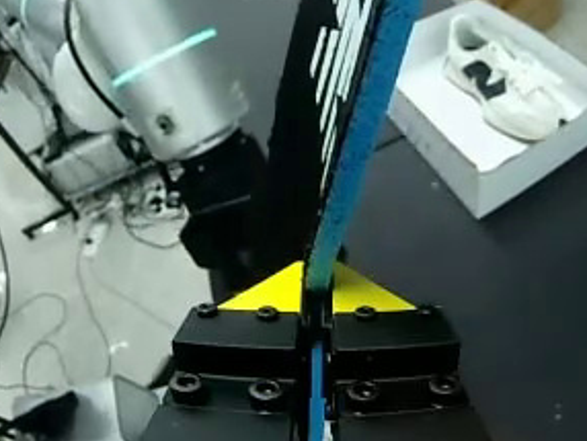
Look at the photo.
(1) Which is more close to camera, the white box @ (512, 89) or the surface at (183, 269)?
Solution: The white box @ (512, 89) is closer.
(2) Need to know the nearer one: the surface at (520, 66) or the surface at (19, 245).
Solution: I'd say the surface at (520, 66).
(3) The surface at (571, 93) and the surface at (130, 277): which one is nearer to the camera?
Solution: The nearer one is the surface at (571, 93).
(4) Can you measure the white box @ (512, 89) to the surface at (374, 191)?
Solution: I get 28.3 cm.
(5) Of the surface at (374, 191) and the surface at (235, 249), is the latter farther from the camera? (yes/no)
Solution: No
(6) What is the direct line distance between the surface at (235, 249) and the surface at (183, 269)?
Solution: It comes to 141.4 cm.
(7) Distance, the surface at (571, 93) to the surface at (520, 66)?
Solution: Looks like 10.2 cm.
